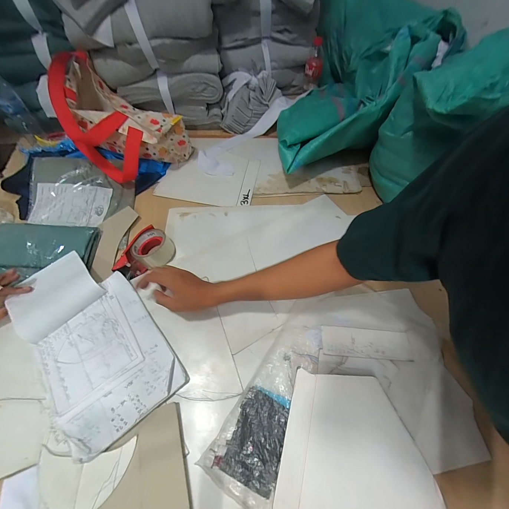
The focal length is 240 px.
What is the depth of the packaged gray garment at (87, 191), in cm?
71.7
